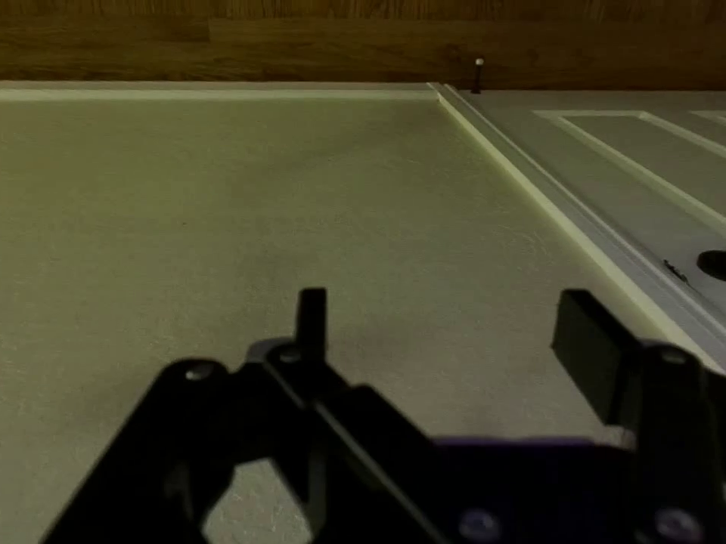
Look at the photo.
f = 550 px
From the viewpoint of this photo, pixel (448, 298) is fifty-three centimetres away.
A straight line from pixel (485, 236) to pixel (108, 122) would be seventy-five centimetres long.
The depth at pixel (401, 155) is ninety centimetres.
In camera coordinates, pixel (54, 88) has a depth of one hundred sixteen centimetres.
Between pixel (108, 122) and pixel (485, 236), the lens is nearest to pixel (485, 236).
